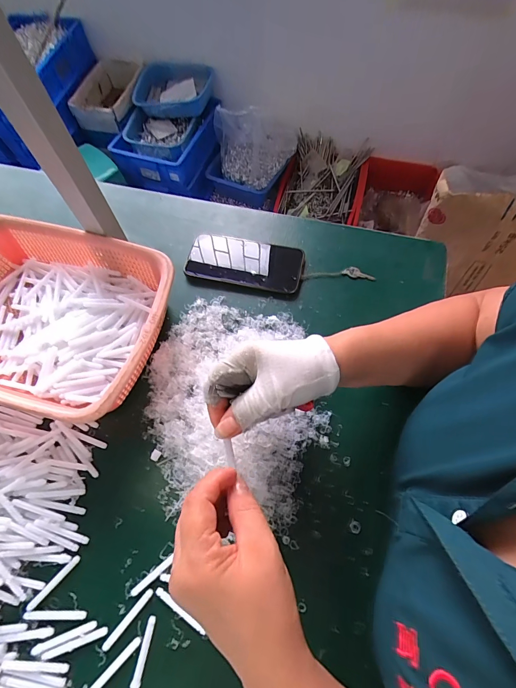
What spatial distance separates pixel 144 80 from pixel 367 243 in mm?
1166

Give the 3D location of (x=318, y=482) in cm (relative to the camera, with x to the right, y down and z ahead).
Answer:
(6.5, 14.9, 36.0)

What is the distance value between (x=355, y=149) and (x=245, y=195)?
534mm

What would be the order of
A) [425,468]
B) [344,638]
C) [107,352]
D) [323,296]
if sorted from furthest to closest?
[323,296], [107,352], [344,638], [425,468]

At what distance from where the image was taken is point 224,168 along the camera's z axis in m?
1.286

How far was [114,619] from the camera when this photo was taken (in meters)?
0.319

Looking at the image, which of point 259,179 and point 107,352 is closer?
point 107,352

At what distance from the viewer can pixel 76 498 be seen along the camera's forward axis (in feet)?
1.187

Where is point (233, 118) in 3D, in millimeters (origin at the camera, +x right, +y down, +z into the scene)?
(-83, -756, 1120)

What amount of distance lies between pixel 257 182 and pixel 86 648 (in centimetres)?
134.4

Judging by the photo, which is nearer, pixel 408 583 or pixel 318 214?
pixel 408 583

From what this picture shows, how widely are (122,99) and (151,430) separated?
49.34 inches

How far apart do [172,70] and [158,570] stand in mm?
1387

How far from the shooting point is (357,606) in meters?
0.316

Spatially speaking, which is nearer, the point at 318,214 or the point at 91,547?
the point at 91,547

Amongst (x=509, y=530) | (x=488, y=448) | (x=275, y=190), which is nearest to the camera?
(x=509, y=530)

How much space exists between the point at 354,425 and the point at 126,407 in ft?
0.881

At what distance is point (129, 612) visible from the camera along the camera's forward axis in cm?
32.0

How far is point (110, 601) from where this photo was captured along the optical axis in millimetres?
326

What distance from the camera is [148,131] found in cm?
121.8

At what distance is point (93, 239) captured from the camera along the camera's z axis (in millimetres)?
413

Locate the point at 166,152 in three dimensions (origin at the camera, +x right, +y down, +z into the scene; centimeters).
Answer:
(-32.2, -67.3, 117.1)

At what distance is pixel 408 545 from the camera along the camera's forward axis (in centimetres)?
22.3
